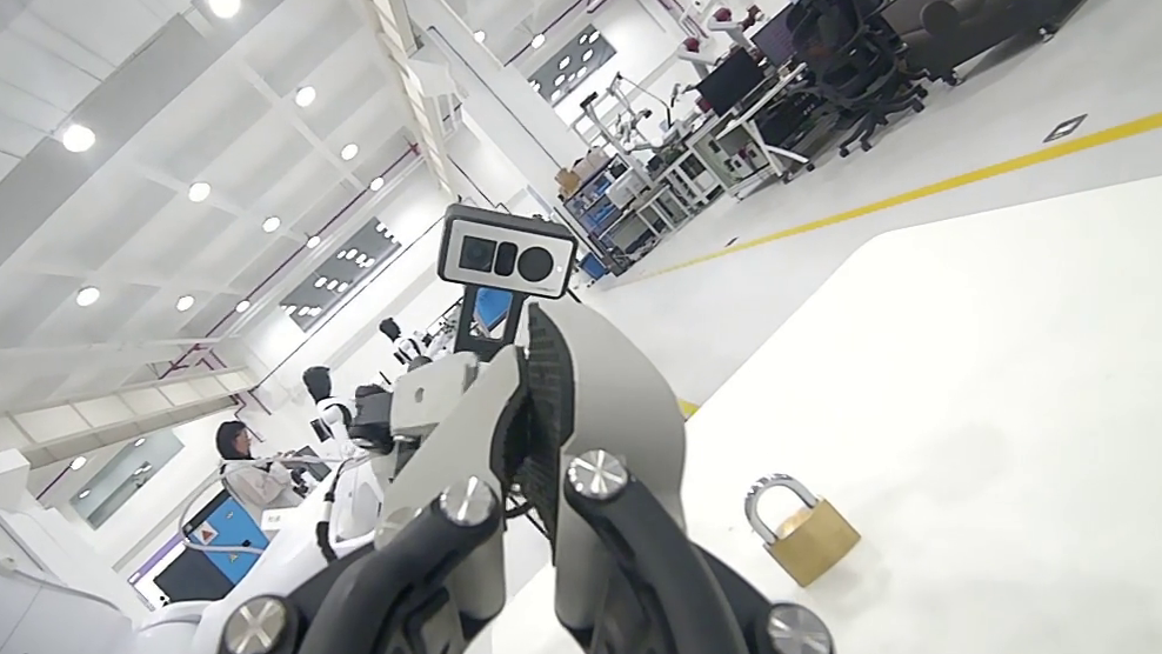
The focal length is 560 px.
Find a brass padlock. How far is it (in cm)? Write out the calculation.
Location: (817, 536)
Edges: (768, 551), (820, 499)
Size in the image = √((820 - 768)² + (551 - 499)²) = 74 px
Real size ≈ 4.1 cm
Distance from the camera = focal length × real size / size in the image = 560 × 4.1 / 74 = 31.0 cm
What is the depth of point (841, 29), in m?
3.543
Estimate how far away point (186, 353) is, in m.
6.354
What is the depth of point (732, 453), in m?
0.488
